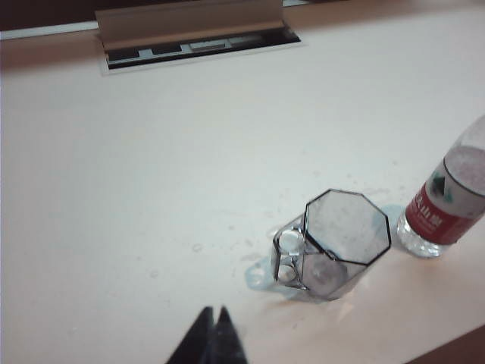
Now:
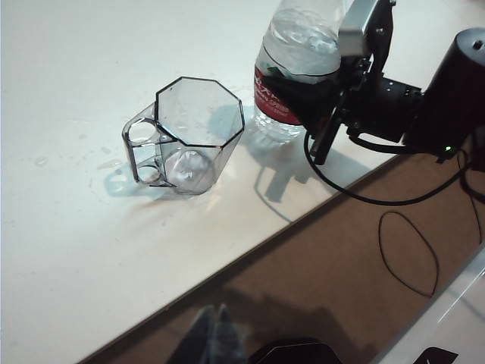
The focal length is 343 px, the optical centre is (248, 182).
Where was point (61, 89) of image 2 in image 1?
[219, 184]
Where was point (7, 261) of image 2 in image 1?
[159, 337]
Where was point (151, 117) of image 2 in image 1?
[299, 228]
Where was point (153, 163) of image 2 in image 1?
[291, 263]
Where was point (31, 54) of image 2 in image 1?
[200, 152]
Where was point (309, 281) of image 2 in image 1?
out of view
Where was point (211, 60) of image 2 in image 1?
[350, 162]
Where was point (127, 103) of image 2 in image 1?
[271, 200]
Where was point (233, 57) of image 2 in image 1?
[372, 159]
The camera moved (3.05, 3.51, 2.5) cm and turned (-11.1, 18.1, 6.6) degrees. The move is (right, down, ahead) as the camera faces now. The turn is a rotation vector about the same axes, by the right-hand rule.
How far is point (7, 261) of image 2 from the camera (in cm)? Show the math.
Same point in image 1: (159, 337)
Lens distortion: small
Without the rotation = (159, 337) rotated by (11.1, -18.1, -6.6) degrees = (57, 293)
Disparity in x = 57 − 7 = 50 px
Pixels from centre = 57 − 248 = -191 px
Depth = (focal length × move right − pixels from centre × move ahead) ÷ disparity = (343 × 3.05 − (-191) × 2.5) ÷ 50 = (1046.15 − (-477.5)) ÷ 50 = 1523.65 ÷ 50 = 30.5 cm
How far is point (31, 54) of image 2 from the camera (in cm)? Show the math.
Same point in image 1: (200, 152)
Lens distortion: small
Without the rotation = (200, 152) rotated by (11.1, -18.1, -6.6) degrees = (68, 89)
Disparity in x = 68 − 31 = 37 px
Pixels from centre = 68 − 248 = -180 px
Depth = (focal length × move right − pixels from centre × move ahead) ÷ disparity = (343 × 3.05 − (-180) × 2.5) ÷ 37 = (1046.15 − (-450)) ÷ 37 = 1496.15 ÷ 37 = 40.4 cm
